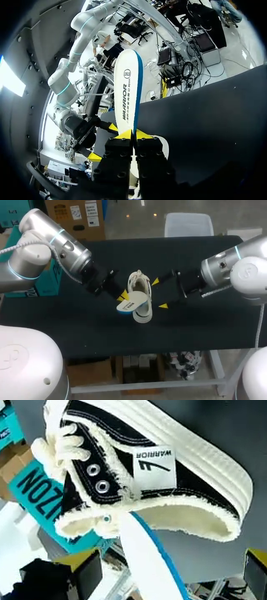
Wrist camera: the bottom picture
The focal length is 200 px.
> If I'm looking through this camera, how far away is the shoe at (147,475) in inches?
6.2
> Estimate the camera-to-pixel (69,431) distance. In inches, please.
7.1
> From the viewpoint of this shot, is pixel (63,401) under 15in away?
yes
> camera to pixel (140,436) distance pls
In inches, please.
6.5
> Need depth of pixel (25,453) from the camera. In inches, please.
71.9
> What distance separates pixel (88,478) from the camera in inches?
6.3
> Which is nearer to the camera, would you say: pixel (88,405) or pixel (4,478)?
pixel (88,405)
